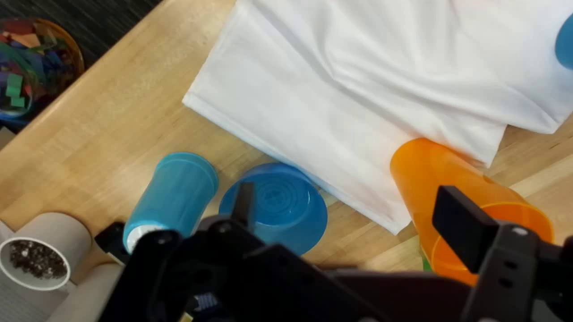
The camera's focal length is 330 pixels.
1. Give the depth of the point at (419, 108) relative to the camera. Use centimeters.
The depth is 33.6 cm.
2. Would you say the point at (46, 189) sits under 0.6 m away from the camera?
Yes.
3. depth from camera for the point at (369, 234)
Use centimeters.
42.1 cm.
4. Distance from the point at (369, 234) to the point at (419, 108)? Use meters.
Around 0.173 m, point to point.
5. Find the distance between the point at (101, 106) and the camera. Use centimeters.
About 34.6 cm.
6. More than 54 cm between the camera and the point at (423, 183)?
No.
